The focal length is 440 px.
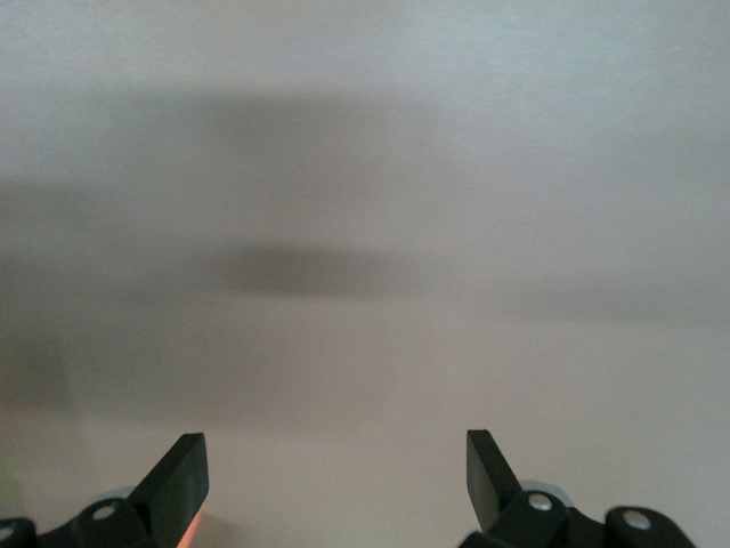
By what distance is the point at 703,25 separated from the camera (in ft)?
0.814

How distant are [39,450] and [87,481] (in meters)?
0.053

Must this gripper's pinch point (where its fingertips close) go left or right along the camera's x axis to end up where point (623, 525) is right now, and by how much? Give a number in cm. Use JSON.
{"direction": "right", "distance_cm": 6.6}

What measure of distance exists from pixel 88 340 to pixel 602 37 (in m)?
0.429

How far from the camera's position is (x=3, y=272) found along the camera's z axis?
341mm

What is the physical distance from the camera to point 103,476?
0.428 metres

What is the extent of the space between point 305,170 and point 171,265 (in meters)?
0.127

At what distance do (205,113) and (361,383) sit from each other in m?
0.231

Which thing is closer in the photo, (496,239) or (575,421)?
(496,239)

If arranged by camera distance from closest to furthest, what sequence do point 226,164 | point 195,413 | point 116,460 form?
1. point 226,164
2. point 195,413
3. point 116,460

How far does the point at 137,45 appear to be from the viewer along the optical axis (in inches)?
10.63

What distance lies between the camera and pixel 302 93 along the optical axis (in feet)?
0.904

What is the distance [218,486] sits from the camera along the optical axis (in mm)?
424

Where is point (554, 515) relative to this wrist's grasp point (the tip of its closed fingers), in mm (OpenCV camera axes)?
(53, -5, -65)

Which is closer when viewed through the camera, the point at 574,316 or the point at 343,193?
the point at 343,193

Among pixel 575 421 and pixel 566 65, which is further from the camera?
pixel 575 421

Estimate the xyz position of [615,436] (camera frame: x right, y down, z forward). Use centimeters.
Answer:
(21.0, 13.6, 37.1)

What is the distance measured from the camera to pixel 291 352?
0.355 m

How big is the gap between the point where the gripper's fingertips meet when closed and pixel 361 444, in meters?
0.244

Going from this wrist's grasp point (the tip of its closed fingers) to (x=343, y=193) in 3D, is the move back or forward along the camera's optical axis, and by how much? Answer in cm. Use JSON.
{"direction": "forward", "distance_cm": 13.7}

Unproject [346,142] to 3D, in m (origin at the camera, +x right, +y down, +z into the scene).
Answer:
(-0.014, -0.087, 0.286)

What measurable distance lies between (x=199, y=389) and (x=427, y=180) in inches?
10.17

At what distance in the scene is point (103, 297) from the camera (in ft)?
1.133

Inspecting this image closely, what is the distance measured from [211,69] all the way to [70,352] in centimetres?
26.5

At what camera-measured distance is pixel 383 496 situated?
1.365 feet

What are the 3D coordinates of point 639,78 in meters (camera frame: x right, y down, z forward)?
(0.162, -0.118, 0.260)

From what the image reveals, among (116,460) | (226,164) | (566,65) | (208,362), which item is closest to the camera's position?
(566,65)
